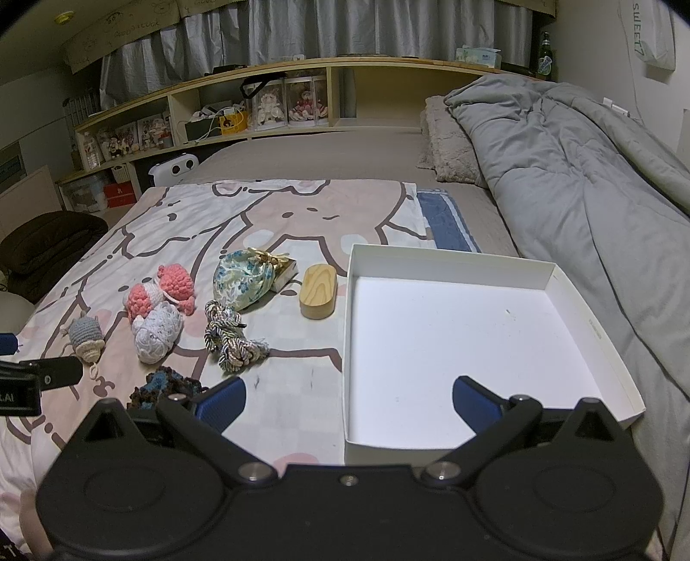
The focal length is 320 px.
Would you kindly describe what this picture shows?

A robot gripper is in front of a bed with a cartoon-patterned cover, on which lie several knitted and rope toys, a small cloth pouch, a piece of wood and a shallow white box, with shelves and curtains behind.

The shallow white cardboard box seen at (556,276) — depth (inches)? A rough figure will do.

16

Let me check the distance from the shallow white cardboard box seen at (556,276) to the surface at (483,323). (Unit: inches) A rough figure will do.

6

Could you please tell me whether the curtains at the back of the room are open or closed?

They are closed.

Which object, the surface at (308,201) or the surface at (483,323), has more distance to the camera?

surface at (308,201)

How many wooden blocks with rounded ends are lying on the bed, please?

Just one.

